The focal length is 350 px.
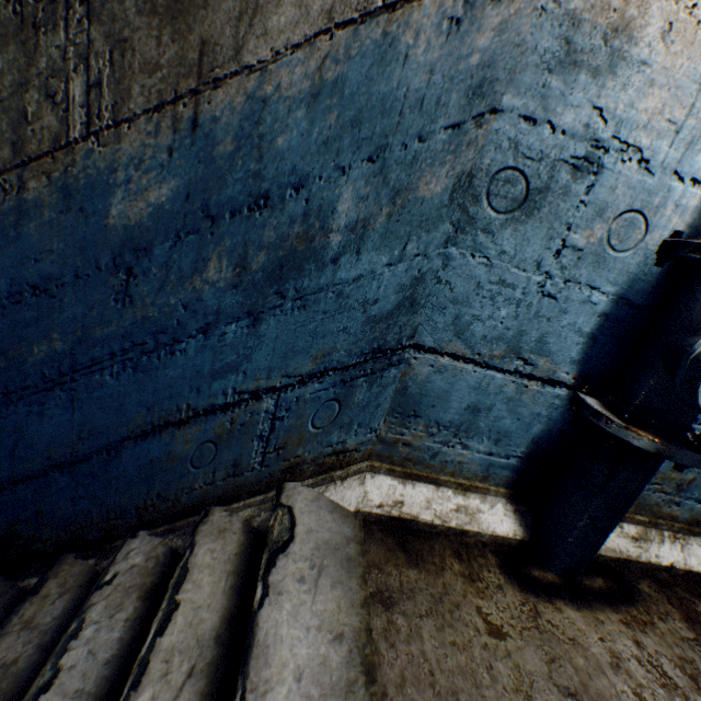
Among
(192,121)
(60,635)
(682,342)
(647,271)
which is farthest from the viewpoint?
(60,635)

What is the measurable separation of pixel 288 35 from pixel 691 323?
4.09 ft

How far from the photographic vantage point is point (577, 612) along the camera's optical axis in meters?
1.11

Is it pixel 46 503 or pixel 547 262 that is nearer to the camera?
pixel 547 262

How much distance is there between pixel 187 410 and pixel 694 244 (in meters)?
1.50

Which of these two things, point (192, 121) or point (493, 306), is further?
point (493, 306)

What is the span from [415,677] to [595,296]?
1.12 meters

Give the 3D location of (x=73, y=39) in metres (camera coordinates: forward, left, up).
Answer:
(0.78, 0.61, 0.69)

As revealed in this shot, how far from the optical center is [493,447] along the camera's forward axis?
1244 mm

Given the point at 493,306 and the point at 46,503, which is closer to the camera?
the point at 493,306

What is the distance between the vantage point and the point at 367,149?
883 mm

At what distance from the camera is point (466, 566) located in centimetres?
115

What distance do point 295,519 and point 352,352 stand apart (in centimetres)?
56

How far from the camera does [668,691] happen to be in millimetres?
957

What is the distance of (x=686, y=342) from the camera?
0.94 metres

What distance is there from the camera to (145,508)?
1.27 metres

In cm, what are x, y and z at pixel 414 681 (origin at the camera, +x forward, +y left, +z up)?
(81, -15, -77)

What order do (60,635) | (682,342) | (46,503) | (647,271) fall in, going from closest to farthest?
(682,342)
(647,271)
(60,635)
(46,503)

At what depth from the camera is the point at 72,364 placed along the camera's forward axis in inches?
41.6

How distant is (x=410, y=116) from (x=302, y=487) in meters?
1.17

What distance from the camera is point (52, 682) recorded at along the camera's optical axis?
2.90 ft

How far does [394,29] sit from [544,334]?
898 millimetres

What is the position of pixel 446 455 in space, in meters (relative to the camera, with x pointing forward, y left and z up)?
(1.25, -0.34, -0.37)
